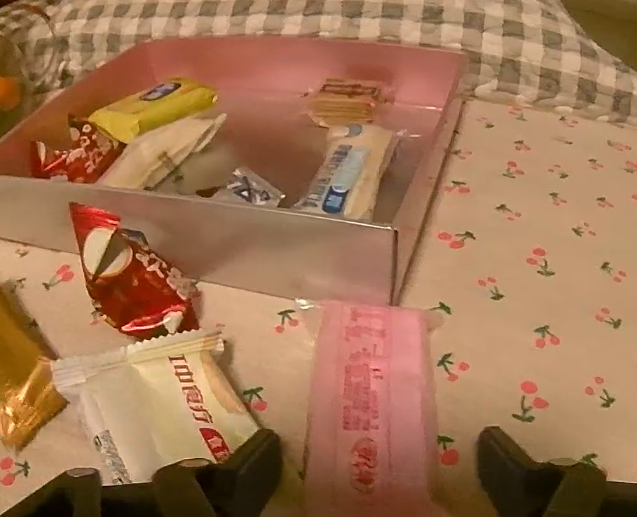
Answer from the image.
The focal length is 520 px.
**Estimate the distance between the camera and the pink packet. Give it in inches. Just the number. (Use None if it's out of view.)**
5.7

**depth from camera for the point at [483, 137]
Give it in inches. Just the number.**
12.4

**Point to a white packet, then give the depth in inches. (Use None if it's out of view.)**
[164, 403], 6.1 in

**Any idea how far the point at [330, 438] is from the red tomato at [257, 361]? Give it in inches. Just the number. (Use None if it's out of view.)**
None

